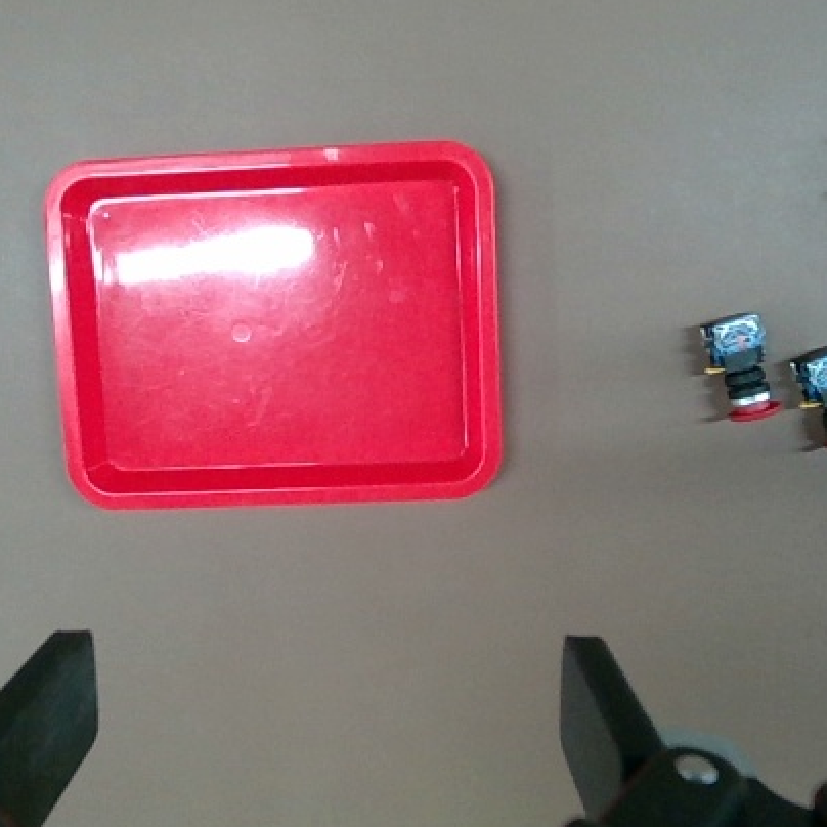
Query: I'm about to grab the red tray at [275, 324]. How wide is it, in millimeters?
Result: About 334 millimeters
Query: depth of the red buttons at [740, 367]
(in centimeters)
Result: About 59 centimeters
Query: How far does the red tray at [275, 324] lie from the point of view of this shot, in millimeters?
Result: About 617 millimeters
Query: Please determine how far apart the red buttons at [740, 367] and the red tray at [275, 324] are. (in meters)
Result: About 0.35 meters
